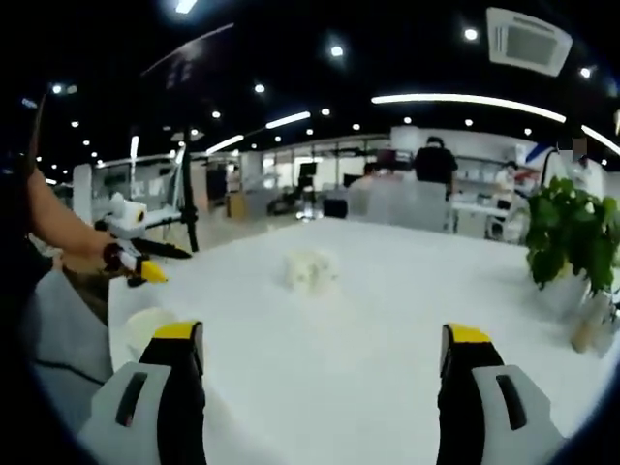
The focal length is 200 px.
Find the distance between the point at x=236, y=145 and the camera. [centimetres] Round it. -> 536 centimetres.
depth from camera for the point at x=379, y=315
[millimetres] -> 339 millimetres.
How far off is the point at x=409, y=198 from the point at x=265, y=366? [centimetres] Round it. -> 105 centimetres.
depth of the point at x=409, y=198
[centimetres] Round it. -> 103 centimetres.
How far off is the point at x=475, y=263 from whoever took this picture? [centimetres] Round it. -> 52 centimetres.
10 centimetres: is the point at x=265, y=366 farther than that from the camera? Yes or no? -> Yes.
